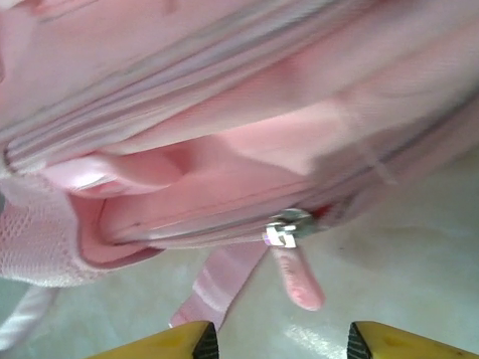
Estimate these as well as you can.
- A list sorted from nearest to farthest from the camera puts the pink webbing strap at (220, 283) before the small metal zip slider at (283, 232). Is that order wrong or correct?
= wrong
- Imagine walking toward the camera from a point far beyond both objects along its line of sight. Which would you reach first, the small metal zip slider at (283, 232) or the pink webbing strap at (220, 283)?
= the pink webbing strap
